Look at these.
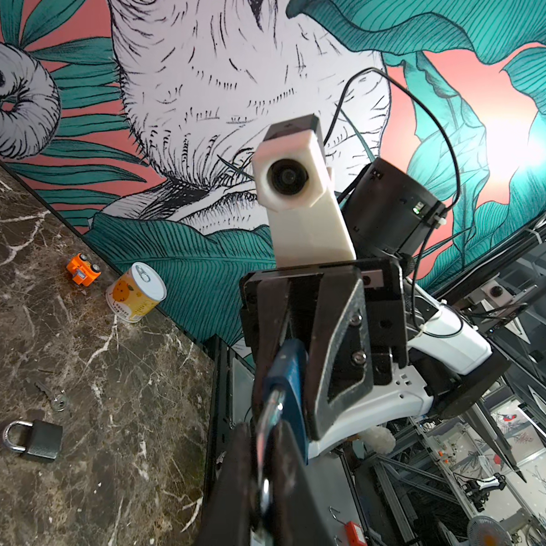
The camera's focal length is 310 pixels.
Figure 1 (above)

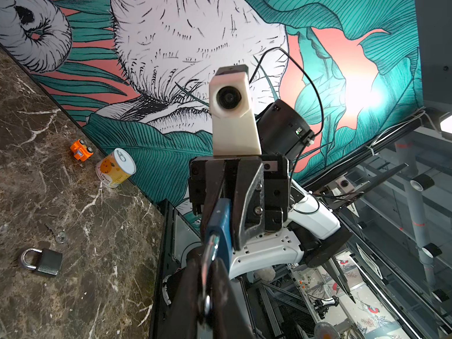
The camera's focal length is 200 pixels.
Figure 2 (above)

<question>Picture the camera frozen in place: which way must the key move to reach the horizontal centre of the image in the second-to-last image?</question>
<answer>right</answer>
